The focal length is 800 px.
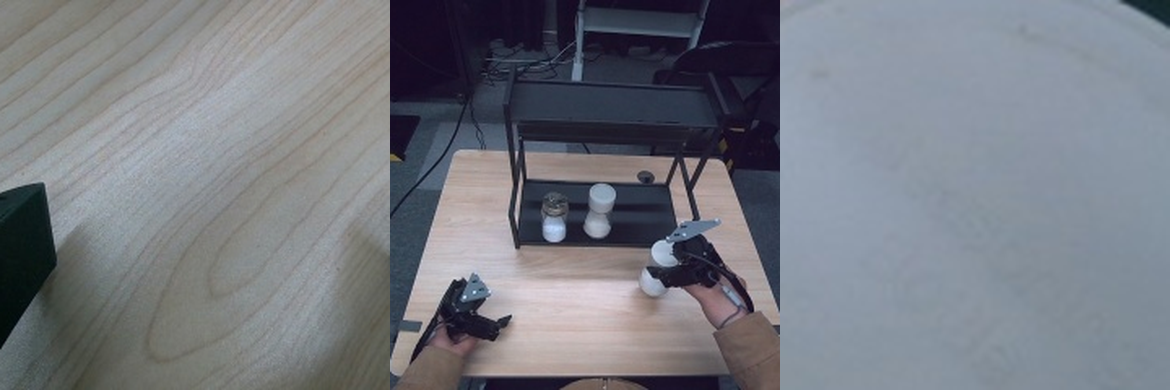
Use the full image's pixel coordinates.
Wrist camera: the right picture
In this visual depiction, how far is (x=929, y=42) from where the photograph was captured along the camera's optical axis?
8.1 cm

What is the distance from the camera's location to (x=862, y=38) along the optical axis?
8.0 centimetres

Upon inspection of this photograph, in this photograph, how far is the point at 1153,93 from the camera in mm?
82

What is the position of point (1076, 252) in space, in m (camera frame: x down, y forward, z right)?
(0.005, 0.076, 0.009)

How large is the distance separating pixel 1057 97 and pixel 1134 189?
1.2cm

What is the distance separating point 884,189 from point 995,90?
0.015 m

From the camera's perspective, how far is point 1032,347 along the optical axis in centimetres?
7.2

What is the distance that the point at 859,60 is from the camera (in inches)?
3.11

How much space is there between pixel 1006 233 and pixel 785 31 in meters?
0.030

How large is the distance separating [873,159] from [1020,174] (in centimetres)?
1.4

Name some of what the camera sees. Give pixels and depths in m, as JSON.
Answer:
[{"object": "round white lid", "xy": [976, 318], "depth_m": 0.072}]

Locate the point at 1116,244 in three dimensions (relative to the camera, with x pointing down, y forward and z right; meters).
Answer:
(0.005, 0.077, 0.013)

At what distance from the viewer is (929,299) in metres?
0.072

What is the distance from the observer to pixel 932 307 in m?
0.072

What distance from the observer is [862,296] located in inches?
2.81
